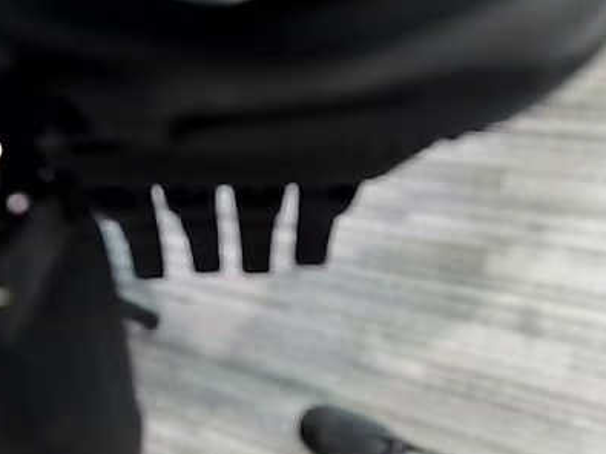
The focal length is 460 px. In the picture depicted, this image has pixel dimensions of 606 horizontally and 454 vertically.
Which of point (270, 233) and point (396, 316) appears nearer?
point (270, 233)

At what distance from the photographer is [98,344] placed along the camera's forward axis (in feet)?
0.232

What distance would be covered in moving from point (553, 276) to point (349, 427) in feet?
0.936

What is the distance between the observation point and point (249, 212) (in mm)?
105

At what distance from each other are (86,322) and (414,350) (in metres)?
0.529

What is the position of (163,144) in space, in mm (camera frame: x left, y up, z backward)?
(19, 11, -62)

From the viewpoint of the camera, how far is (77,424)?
0.066m

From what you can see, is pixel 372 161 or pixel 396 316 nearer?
pixel 372 161

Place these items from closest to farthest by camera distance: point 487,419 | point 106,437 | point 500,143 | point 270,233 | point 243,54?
1. point 243,54
2. point 106,437
3. point 270,233
4. point 487,419
5. point 500,143

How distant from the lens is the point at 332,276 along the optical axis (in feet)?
1.993

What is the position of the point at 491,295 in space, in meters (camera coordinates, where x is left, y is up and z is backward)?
(-0.215, -0.081, -0.558)

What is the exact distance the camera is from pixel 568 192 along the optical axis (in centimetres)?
58.2

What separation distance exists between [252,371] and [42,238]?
0.561m

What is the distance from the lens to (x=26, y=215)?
0.194 ft

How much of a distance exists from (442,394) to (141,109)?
0.545 metres

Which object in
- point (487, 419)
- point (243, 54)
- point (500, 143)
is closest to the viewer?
point (243, 54)

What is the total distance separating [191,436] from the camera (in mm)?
575

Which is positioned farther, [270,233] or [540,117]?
[540,117]

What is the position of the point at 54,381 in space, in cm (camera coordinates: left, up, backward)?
(3.6, -2.2, -6.2)

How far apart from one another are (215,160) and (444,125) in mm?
32

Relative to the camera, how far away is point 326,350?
1.891 feet

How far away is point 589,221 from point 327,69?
0.602 meters

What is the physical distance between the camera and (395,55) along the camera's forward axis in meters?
0.057
